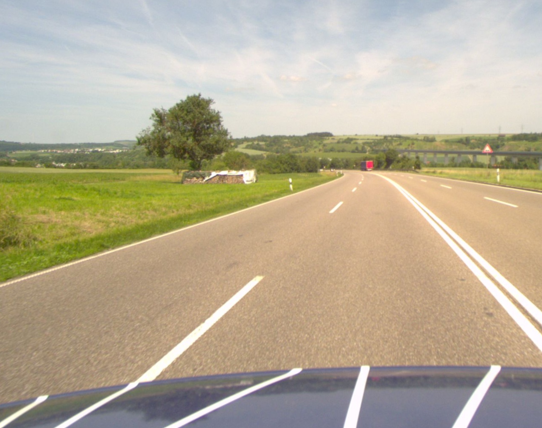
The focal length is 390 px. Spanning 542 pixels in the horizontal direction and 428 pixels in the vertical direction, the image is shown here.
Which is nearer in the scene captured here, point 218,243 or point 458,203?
point 218,243

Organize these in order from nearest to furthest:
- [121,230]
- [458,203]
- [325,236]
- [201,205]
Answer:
[325,236]
[121,230]
[458,203]
[201,205]

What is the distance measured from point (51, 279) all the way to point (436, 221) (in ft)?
28.7

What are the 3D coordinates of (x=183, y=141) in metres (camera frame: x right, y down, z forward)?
(-9.81, -8.88, 49.74)

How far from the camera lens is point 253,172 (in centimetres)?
4955

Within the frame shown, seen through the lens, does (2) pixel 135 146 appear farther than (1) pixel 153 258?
Yes

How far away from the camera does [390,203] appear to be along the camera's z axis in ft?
53.4

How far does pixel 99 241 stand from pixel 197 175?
4077cm

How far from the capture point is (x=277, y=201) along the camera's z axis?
21316mm

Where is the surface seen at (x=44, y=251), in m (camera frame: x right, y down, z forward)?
(-4.68, 0.74, 9.97)

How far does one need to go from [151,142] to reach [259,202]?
37870 mm

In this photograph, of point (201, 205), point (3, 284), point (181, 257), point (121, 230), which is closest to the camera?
point (3, 284)

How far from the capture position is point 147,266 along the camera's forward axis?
7942 millimetres

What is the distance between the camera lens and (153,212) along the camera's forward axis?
16.1m

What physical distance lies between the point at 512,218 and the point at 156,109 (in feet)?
157

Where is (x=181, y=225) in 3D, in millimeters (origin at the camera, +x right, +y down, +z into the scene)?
(-2565, 301, 13113)

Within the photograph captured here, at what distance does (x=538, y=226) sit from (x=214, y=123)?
156 ft

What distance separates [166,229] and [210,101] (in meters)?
44.4

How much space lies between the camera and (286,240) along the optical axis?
940cm

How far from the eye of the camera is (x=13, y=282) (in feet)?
24.8

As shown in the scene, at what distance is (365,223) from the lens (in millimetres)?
11147

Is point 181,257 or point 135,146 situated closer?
point 181,257

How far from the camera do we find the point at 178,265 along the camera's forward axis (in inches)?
309
